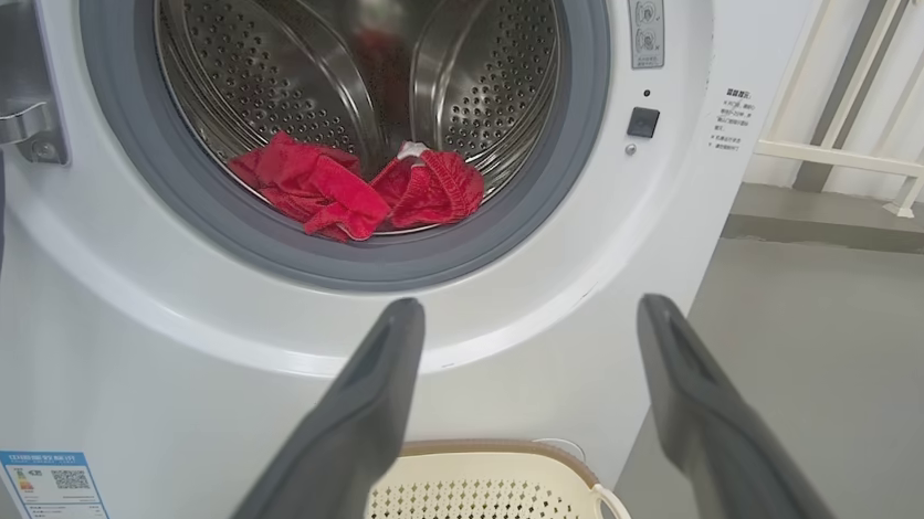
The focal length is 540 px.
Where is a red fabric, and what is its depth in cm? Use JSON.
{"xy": [304, 173], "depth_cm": 45.8}
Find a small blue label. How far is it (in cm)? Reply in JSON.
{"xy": [49, 475], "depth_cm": 44.7}
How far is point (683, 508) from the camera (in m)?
0.682
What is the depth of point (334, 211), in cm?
46.0
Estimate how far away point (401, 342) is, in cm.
8.8
